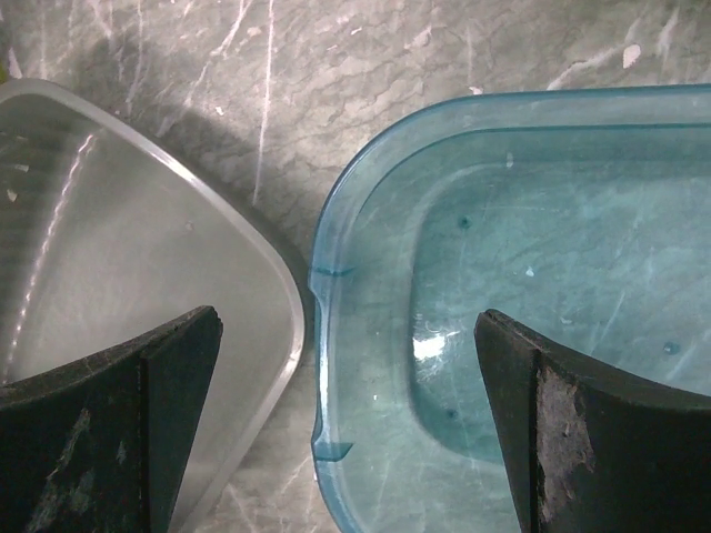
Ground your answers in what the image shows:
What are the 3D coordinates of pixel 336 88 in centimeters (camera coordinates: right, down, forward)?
(-1.7, -10.6, 26.4)

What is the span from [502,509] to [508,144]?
240 mm

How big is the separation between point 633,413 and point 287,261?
0.220 metres

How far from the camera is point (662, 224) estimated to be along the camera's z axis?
0.762 ft

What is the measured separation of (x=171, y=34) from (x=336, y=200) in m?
0.195

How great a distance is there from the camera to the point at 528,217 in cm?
25.0

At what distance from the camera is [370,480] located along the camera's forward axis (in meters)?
0.319

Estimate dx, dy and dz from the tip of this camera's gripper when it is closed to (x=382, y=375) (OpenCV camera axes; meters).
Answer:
(0.016, 0.060, 0.148)

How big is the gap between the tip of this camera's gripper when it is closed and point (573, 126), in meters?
0.104

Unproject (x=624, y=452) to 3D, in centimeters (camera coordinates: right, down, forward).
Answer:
(4.2, 3.0, 6.9)

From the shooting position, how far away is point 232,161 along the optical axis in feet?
0.964

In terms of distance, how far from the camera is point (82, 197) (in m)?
0.335

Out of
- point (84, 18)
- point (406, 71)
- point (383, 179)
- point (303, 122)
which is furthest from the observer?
point (84, 18)

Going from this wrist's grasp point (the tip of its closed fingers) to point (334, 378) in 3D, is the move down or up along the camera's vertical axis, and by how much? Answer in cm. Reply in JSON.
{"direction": "down", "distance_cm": 4.0}

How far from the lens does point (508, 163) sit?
0.810ft

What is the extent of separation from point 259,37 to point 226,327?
199mm

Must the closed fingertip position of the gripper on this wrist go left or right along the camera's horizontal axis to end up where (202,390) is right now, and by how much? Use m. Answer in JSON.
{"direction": "left", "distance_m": 0.046}

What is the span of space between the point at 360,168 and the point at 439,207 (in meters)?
0.092

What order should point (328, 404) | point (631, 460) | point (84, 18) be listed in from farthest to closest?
point (84, 18) → point (328, 404) → point (631, 460)

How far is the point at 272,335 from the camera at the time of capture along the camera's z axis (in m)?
0.315

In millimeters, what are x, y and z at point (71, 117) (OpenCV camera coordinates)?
(-217, -109, 321)

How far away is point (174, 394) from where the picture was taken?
0.112 metres

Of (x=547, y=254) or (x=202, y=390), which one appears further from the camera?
(x=547, y=254)

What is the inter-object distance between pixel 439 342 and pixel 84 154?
0.294 meters

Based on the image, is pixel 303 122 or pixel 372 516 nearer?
pixel 303 122

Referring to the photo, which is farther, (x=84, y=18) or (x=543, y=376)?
(x=84, y=18)

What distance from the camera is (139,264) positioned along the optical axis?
0.334 meters
